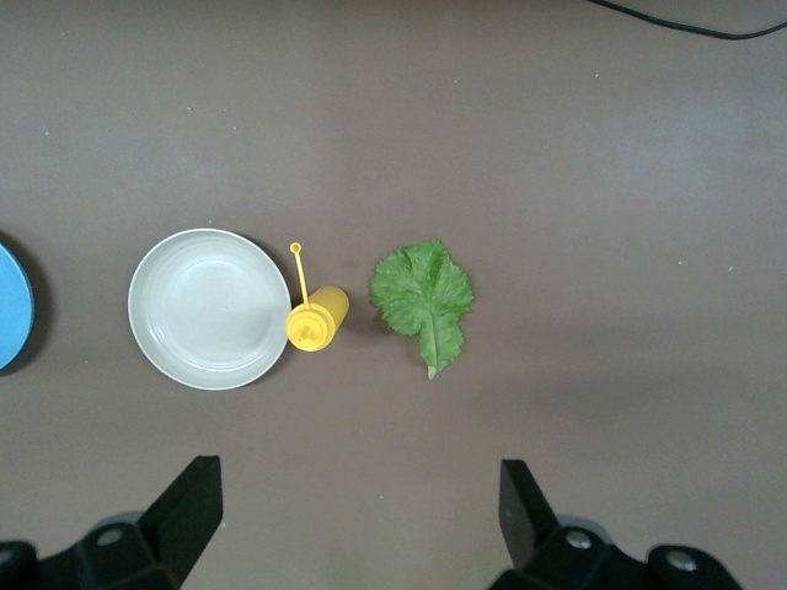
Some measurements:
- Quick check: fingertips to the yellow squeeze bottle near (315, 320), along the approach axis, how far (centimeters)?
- approx. 28.2 cm
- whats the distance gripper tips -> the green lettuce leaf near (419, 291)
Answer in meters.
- approx. 0.416 m
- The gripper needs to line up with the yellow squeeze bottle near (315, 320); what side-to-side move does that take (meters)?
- 0.062 m to the left
